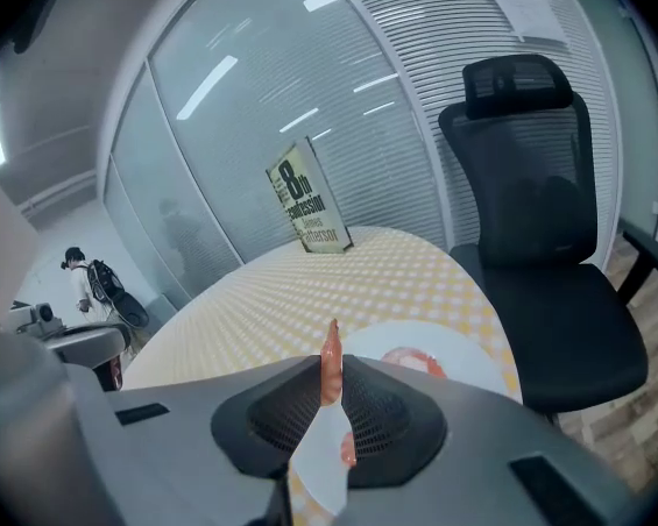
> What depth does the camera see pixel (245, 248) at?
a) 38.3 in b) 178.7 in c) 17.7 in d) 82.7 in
a) 38.3 in
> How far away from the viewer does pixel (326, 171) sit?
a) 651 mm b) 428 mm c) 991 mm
a) 651 mm
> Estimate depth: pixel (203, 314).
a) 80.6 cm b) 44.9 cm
b) 44.9 cm
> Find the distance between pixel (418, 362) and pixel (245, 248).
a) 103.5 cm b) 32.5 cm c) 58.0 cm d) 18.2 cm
a) 103.5 cm
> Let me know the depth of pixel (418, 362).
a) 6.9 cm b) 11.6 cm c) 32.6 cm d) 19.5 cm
b) 11.6 cm
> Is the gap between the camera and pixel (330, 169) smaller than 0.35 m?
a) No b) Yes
a) No
